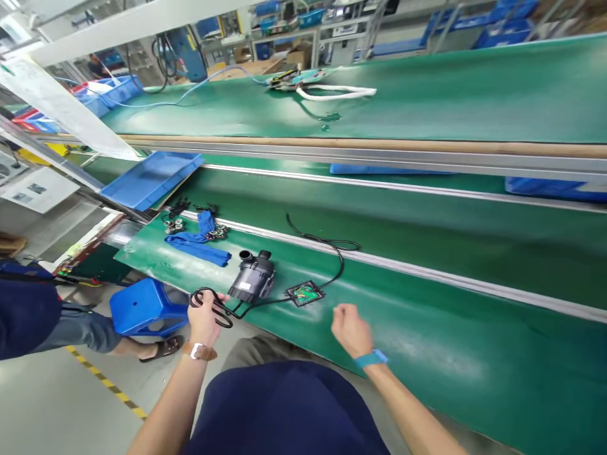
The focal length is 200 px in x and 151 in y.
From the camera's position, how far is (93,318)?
71.2 cm

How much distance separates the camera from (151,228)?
82.3cm

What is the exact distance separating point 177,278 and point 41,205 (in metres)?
1.099

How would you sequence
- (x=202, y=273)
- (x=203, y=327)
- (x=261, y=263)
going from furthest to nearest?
(x=202, y=273)
(x=261, y=263)
(x=203, y=327)

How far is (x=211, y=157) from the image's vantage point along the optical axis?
1118mm

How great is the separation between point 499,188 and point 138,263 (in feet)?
4.856

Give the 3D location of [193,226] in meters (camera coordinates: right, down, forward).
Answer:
(-0.512, -0.007, 0.836)

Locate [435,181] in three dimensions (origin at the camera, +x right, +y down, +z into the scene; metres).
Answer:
(0.485, -0.238, 0.993)

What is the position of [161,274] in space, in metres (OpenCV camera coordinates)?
(-0.571, 0.260, 0.683)

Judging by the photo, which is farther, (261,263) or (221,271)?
(221,271)

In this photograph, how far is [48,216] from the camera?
2.667ft

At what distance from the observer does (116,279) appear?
0.930 m

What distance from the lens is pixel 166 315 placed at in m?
0.908

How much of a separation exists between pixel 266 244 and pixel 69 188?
138.9 cm

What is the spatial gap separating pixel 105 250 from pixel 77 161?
211.9cm

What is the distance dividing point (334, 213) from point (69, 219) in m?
1.527

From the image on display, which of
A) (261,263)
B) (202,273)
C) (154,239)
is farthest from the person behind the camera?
(154,239)

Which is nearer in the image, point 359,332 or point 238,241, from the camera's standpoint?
point 359,332

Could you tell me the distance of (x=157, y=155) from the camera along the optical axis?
1.075m

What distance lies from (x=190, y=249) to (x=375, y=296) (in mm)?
683

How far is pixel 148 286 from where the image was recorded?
940 millimetres

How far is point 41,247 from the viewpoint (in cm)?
75.1

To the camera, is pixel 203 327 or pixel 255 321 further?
pixel 255 321
